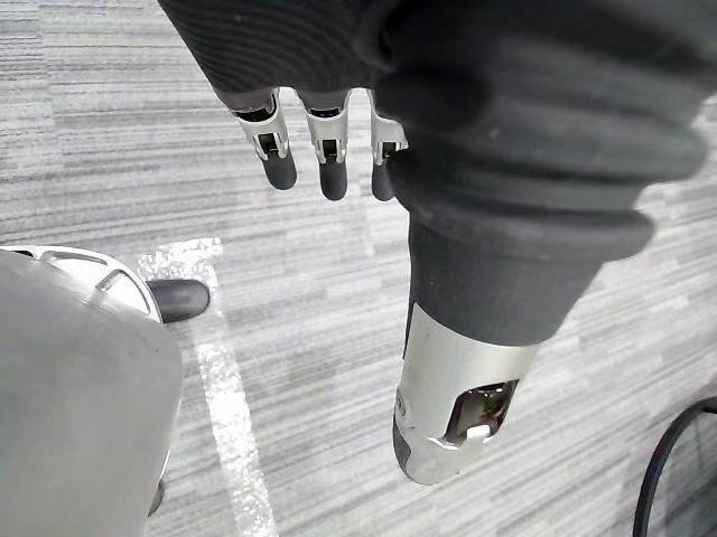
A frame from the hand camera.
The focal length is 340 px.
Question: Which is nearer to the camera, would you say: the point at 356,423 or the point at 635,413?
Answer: the point at 356,423

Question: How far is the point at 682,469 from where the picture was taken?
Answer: 36.6 inches

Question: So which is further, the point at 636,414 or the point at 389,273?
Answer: the point at 636,414

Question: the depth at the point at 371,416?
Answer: 25.3 inches

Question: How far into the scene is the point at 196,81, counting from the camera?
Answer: 22.8 inches

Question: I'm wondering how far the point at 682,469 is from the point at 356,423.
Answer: 38.4 inches

